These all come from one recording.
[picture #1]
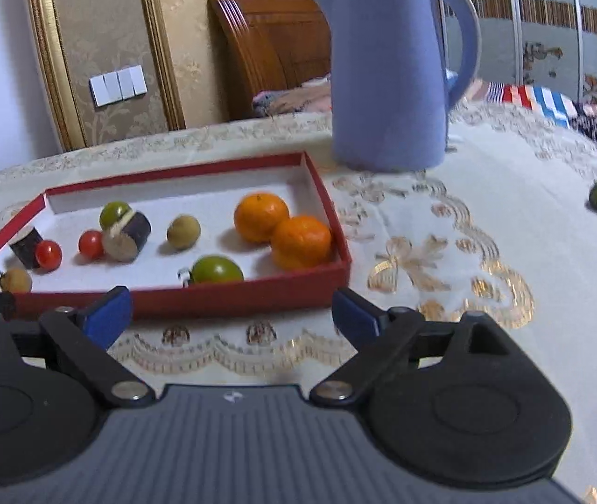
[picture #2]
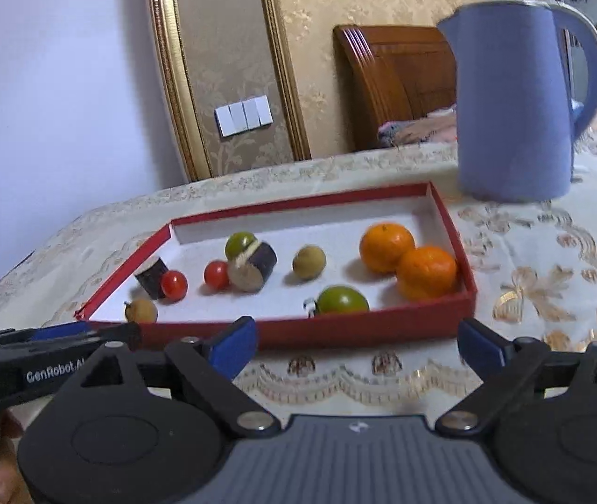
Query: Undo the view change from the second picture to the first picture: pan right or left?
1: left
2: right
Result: 1
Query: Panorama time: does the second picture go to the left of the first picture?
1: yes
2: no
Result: 1
